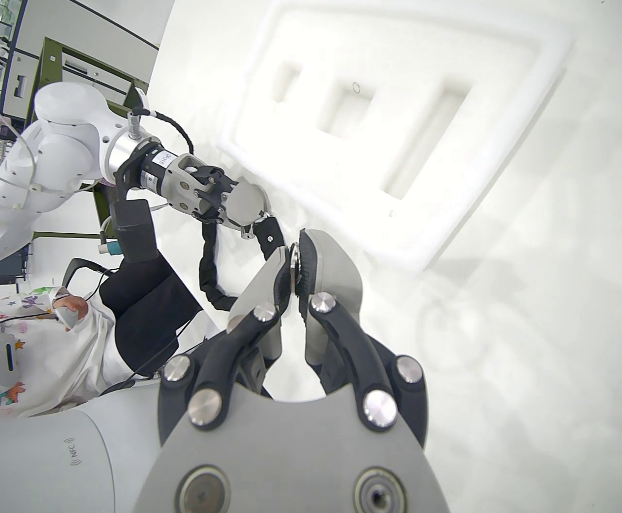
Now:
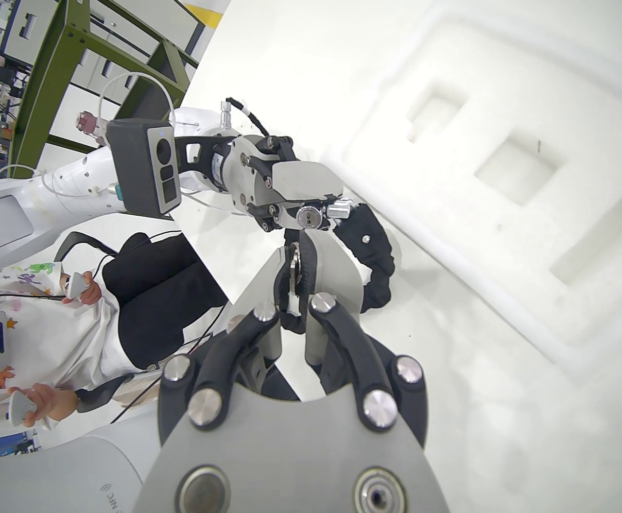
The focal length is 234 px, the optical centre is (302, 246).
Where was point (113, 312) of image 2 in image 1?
[110, 324]
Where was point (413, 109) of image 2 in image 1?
[273, 87]
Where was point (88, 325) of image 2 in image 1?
[87, 339]
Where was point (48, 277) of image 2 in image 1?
[49, 297]
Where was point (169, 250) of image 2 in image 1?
[152, 264]
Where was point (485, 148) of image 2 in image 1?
[321, 103]
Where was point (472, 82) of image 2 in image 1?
[306, 52]
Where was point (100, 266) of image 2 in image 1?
[99, 285]
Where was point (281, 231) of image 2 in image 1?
hidden
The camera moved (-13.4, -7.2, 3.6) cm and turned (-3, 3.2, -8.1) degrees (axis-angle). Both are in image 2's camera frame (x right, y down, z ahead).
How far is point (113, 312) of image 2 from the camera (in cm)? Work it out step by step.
Match in image 1: (110, 324)
Lens distortion: too large to triangulate
Estimated depth ≈ 67.7 cm
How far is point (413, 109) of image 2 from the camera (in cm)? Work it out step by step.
Match in image 1: (273, 87)
Lens distortion: too large to triangulate
Estimated depth ≈ 22.7 cm
